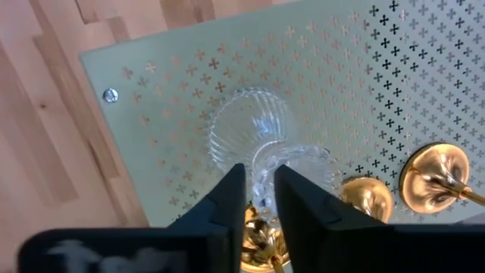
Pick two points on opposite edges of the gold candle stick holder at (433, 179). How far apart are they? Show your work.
True span ~ 6.3 cm
Edge pixels: (399, 183), (468, 172)
Span in pixels = sqrt((468 - 399)**2 + (183 - 172)**2) = 70 px
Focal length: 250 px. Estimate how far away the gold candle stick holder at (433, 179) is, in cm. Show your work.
Depth = focal length * true span / span in pixels = 250 * 6.3 / 70 = 22.5 cm
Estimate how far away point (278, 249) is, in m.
0.19
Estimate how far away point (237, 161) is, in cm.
18.2
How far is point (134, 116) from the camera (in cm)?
16.5
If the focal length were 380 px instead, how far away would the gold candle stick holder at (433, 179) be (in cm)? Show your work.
Depth = focal length * true span / span in pixels = 380 * 6.3 / 70 = 34.2 cm
